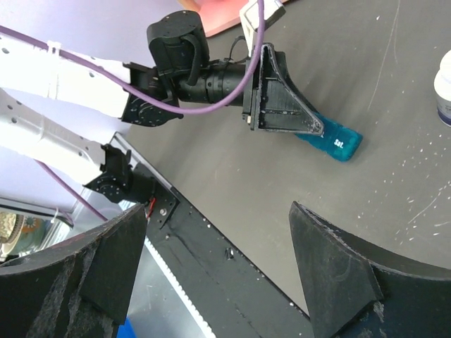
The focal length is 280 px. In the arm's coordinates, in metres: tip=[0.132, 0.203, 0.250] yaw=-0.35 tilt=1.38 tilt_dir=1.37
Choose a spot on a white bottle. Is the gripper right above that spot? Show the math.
White bottle: pixel (442, 84)
Where the gripper would land: (347, 260)
Gap right in the picture ≈ 0.135 m
Gap up in the picture ≈ 0.142 m
Picture right, in the arm's axes = (cos(yaw), sin(yaw)) = (cos(-0.35), sin(-0.35)) = (0.939, -0.343)
Picture up, in the arm's axes = (-sin(yaw), cos(yaw)) = (0.343, 0.939)
Move = gap right · picture right + gap up · picture up = 0.135 · (0.939, -0.343) + 0.142 · (0.343, 0.939) = (0.175, 0.087) m
New position = tip + move = (0.132, 0.203) + (0.175, 0.087) = (0.307, 0.290) m
Distance to move = √(0.175² + 0.087²) = 0.195 m
Lined up (within 0.02 m)? 0.195 ≥ 0.02, so no
